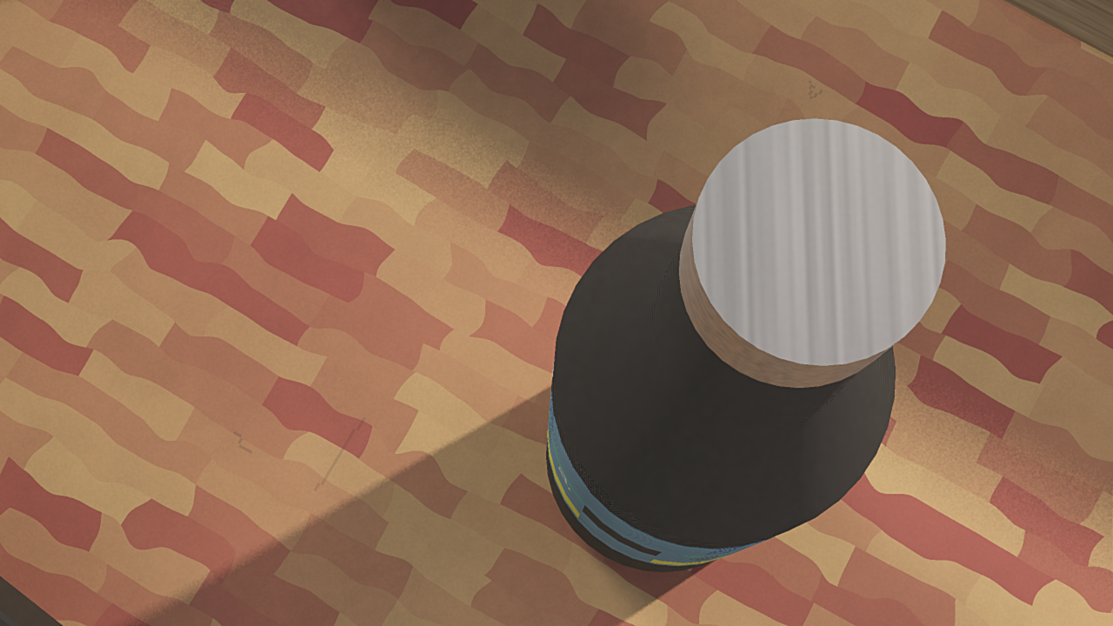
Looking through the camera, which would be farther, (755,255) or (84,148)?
(84,148)

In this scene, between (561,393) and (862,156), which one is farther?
(561,393)

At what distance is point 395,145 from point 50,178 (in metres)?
0.092

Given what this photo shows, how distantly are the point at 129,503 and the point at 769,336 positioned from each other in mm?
265

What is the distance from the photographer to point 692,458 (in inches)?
9.85

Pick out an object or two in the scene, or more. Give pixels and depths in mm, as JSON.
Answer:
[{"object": "bottle", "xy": [742, 349], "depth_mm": 191}]

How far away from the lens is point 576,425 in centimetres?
27.2

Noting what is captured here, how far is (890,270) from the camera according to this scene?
18.8cm

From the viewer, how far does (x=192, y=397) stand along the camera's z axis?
41.6 centimetres

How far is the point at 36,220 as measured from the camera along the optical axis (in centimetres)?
42.5

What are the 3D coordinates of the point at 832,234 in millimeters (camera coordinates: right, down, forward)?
(33, -9, 189)

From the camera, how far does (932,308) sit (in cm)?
42.4

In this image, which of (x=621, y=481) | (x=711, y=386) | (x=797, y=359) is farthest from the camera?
(x=621, y=481)

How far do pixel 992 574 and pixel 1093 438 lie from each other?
4.5 cm

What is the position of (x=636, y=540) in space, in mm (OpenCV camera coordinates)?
(16, 45, 320)

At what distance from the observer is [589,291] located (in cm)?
27.3

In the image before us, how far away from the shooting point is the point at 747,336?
0.610ft

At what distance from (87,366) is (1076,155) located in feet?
0.884
